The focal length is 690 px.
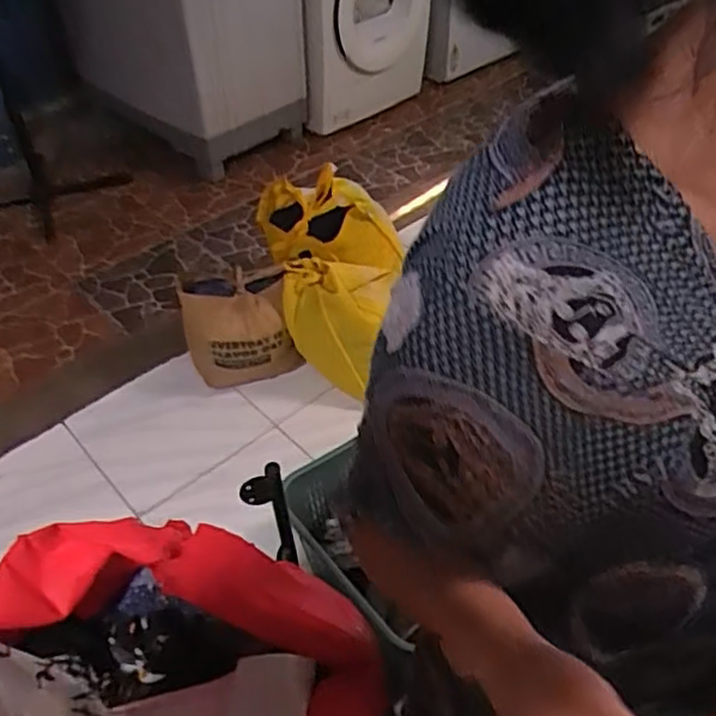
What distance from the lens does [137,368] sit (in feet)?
6.832

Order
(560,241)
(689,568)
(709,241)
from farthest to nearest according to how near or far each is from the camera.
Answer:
(689,568) > (709,241) > (560,241)

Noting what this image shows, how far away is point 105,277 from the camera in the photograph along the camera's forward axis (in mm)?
2377

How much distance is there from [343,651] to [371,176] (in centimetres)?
246.3

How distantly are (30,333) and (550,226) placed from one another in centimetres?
217.2

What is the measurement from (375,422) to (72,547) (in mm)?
379

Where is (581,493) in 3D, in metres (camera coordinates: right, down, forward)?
(0.121, 0.074, 0.372)

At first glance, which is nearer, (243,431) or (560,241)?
(560,241)

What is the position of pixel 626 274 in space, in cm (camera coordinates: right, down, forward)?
(11.9, -3.7, 30.4)

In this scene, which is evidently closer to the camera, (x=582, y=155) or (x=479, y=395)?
(x=582, y=155)

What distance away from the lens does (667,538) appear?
38.6cm

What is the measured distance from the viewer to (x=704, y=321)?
329 millimetres

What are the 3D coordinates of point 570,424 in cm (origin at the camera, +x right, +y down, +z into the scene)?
(10.7, 3.3, 34.5)

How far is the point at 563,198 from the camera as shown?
0.951 ft

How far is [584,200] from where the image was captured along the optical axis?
0.293 meters

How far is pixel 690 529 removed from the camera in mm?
377

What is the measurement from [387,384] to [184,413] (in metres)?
1.519

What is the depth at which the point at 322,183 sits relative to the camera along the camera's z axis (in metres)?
1.883

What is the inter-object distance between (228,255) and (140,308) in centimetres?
35.0

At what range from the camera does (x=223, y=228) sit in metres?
2.518

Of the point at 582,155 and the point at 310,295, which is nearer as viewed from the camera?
the point at 582,155

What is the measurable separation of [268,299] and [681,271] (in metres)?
1.560

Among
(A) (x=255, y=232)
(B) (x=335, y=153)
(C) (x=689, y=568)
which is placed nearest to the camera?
(C) (x=689, y=568)
